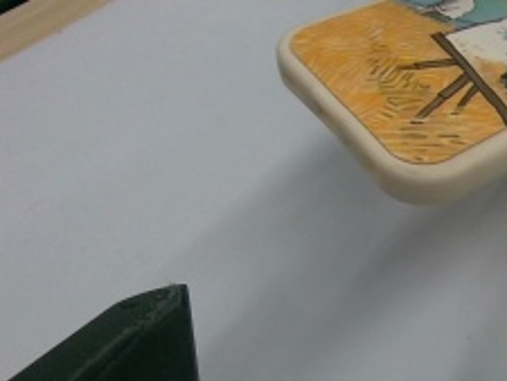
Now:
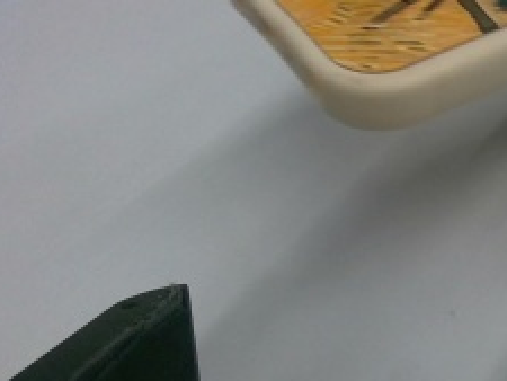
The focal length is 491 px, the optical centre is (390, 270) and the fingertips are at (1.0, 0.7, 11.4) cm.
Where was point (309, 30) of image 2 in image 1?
[367, 124]
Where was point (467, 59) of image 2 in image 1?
[497, 149]
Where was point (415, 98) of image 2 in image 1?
[458, 183]
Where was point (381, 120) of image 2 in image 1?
[429, 199]
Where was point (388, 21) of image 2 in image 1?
[430, 116]
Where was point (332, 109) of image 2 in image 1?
[388, 188]
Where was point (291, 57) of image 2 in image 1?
[350, 144]
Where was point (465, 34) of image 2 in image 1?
[493, 128]
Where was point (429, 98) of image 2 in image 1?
[468, 182]
